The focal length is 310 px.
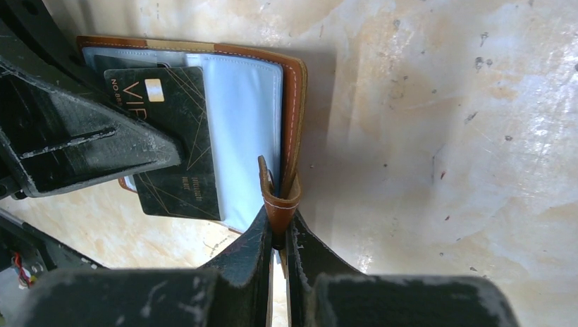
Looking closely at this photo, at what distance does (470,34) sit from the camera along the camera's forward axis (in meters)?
0.094

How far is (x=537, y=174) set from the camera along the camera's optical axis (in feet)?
0.328

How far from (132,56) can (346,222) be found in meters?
0.136

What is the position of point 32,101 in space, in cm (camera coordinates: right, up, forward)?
(-12.9, 3.1, 15.2)

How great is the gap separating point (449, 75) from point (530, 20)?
0.024 m

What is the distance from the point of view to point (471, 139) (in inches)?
4.16

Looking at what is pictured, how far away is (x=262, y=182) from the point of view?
12.2 centimetres

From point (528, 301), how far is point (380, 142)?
0.085 metres

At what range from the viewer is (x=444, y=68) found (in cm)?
10.1

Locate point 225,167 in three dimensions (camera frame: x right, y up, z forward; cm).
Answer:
(-3.2, -0.2, 15.5)

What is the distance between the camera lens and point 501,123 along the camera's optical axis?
3.91 inches

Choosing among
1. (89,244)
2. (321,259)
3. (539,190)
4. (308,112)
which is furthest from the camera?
(89,244)

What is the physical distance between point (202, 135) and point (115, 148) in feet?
0.157

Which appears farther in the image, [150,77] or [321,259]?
[150,77]

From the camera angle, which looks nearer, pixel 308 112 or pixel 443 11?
pixel 443 11

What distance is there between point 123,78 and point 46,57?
0.043m

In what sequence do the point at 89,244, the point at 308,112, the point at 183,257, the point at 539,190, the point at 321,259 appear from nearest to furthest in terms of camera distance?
the point at 321,259 < the point at 539,190 < the point at 308,112 < the point at 183,257 < the point at 89,244

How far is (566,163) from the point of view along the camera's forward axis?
9.5 cm

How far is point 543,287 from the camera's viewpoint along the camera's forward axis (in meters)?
0.113

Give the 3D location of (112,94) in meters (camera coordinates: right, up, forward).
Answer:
(-0.091, 0.036, 0.157)

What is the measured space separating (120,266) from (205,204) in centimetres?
18.1

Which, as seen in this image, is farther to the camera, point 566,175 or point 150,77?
point 150,77

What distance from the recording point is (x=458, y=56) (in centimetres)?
9.8
